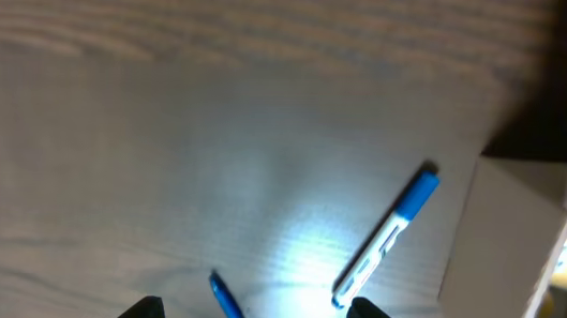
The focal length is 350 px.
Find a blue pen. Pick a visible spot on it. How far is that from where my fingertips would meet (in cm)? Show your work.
Where the fingertips would meet: pixel (248, 315), depth ≈ 9.5 cm
Blue pen: pixel (413, 201), depth ≈ 26.1 cm
Forward = object depth - fingertip depth = 26.1 - 9.5 = 16.6 cm
Right of the fingertips ≈ 12.2 cm
Down from the fingertips ≈ -2.7 cm
Total distance = √(forward² + right² + down²) = √(16.6² + 12.2² + (-2.7)²) = 20.8 cm
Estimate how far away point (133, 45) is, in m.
0.269
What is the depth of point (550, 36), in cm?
21.9
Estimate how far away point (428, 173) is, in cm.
25.4
